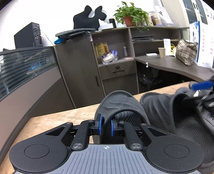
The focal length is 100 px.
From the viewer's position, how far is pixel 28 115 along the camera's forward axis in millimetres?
407

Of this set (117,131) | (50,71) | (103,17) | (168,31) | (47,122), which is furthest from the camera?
(168,31)

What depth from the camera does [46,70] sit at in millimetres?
730

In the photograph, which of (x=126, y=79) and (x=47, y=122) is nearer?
(x=47, y=122)

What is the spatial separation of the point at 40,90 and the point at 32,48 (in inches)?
12.93

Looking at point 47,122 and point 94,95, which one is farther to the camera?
point 94,95

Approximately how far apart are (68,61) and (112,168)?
107.3cm

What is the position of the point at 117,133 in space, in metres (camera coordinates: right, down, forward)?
(0.010, 0.042, 0.096)

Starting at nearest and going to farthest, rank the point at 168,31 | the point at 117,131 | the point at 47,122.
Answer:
the point at 117,131
the point at 47,122
the point at 168,31

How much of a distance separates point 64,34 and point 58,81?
1.597 feet

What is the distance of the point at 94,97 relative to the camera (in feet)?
3.789

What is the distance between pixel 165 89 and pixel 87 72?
0.821m

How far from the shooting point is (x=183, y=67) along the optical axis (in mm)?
483

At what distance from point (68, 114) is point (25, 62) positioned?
0.489 meters

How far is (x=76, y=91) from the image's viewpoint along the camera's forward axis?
112.0 cm

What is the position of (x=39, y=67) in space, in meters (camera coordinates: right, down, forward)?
(-0.537, -0.195, 0.629)

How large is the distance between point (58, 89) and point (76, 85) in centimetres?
24.4

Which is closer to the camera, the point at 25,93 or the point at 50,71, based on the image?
the point at 25,93

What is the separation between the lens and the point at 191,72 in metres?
0.402

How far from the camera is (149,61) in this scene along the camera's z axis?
74.4 cm

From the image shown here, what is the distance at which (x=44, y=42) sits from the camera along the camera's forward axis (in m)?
1.090

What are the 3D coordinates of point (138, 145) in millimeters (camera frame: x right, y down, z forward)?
(21, 37, 61)

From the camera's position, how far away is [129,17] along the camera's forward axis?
85.0 centimetres
